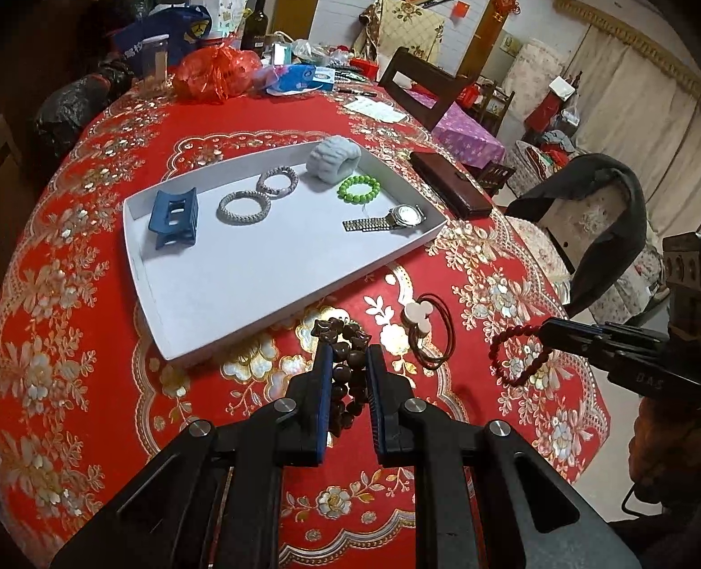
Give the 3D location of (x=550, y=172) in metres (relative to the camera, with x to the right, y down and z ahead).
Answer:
(1.919, -1.081, 1.993)

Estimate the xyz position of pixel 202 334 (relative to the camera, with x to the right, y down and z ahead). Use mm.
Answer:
(-124, 42, 208)

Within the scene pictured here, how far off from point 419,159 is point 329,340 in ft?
1.403

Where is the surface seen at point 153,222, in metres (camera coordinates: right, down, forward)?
(-0.192, -0.062, 0.217)

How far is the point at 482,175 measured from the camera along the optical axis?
1.446 meters

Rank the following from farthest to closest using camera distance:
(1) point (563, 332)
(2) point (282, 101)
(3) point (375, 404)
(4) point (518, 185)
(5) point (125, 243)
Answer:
(4) point (518, 185) > (2) point (282, 101) > (5) point (125, 243) > (1) point (563, 332) > (3) point (375, 404)

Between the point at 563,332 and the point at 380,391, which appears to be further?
the point at 563,332

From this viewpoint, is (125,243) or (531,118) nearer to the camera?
(125,243)

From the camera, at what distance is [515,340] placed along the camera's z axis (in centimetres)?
29.3

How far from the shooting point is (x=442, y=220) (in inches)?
13.11

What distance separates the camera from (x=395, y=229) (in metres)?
0.338

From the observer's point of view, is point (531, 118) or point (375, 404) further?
point (531, 118)

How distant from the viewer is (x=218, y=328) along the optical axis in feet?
0.705

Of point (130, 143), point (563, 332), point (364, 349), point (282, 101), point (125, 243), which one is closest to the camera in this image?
point (364, 349)

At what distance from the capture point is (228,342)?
0.195 metres

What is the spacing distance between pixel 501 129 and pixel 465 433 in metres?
3.797

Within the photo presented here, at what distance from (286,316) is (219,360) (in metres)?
0.070

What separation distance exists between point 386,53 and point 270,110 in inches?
101.40

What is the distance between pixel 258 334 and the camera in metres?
0.224

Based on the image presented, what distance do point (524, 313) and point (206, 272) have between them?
386mm

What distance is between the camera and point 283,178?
13.59 inches

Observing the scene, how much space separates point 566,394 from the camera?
266 mm

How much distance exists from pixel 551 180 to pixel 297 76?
1.183 meters
